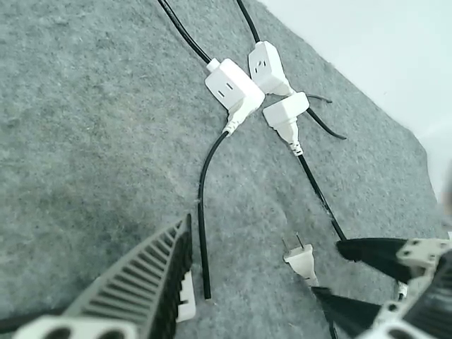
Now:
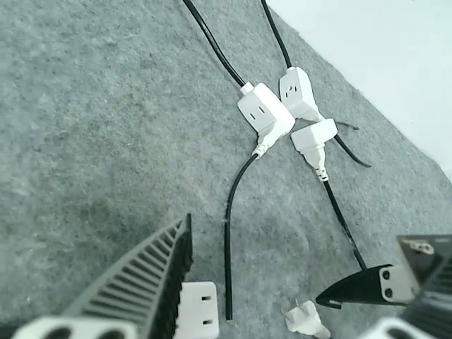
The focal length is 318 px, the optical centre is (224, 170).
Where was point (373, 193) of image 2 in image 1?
[349, 165]
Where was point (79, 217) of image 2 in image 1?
[38, 208]
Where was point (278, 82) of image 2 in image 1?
[247, 58]
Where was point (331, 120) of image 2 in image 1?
[302, 94]
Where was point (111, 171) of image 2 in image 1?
[71, 158]
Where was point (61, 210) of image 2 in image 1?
[17, 201]
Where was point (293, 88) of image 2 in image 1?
[262, 63]
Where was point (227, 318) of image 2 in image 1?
[206, 297]
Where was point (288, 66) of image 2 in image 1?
[256, 40]
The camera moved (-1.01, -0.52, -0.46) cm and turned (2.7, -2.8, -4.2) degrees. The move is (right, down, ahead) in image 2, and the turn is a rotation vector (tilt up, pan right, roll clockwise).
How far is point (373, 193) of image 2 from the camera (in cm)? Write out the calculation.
In image 1: (349, 165)
Lens distortion: small
Without the rotation = (349, 165) rotated by (-2.7, 2.8, 4.2) degrees = (367, 190)
Parallax in x = 367 - 373 = -6 px, too small to triangulate
Estimated depth ≈ 42.6 cm
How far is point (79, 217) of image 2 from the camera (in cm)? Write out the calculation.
In image 1: (38, 208)
Lens distortion: small
Without the rotation = (38, 208) rotated by (-2.7, 2.8, 4.2) degrees = (55, 209)
Parallax in x = 55 - 79 = -24 px
Pixels from centre = 55 - 224 = -169 px
Depth = (focal length * move right - pixels from centre * move ahead) / parallax = (318 * (-1.01) - (-169) * (-0.46)) / (-24) = (-321.18 - 77.74) / (-24) = -398.92 / (-24) = 16.6 cm
